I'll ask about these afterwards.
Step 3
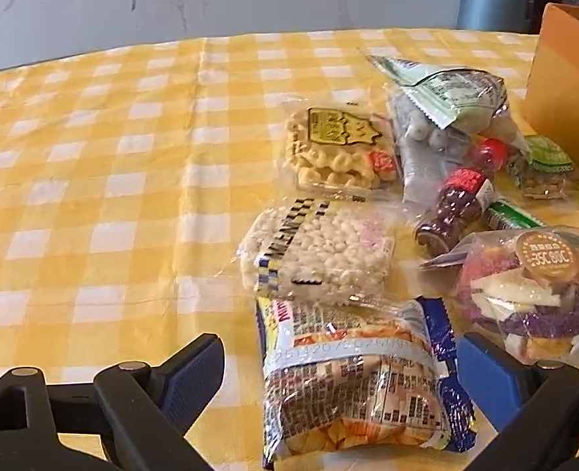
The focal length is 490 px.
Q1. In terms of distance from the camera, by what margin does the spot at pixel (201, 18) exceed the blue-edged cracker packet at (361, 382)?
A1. Approximately 137.0 centimeters

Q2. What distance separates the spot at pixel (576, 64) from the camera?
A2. Approximately 31.6 centimeters

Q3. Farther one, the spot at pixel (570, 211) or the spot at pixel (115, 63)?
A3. The spot at pixel (115, 63)

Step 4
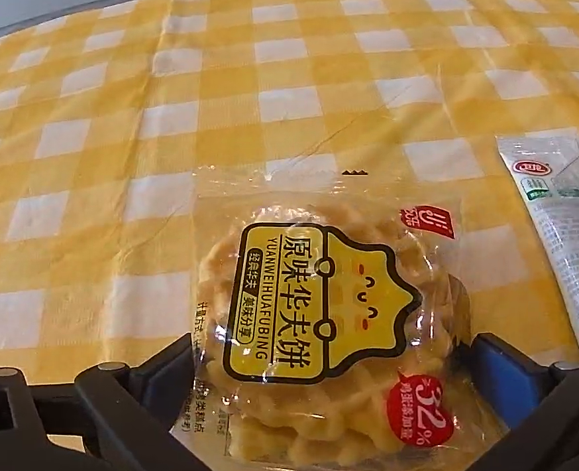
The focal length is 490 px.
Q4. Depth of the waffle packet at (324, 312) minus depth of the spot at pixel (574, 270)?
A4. Approximately -3.2 centimeters

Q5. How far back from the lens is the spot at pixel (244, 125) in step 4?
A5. Approximately 23.3 centimeters

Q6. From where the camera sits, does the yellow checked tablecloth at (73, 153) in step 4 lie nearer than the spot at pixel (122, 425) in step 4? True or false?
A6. False

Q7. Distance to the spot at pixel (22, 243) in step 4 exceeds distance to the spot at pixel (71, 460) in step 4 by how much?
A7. Approximately 13.1 centimeters

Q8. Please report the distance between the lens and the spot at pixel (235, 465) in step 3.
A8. Approximately 19.4 centimeters

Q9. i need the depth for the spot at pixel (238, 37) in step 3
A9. Approximately 54.8 centimeters

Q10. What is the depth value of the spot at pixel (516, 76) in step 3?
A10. Approximately 48.1 centimeters

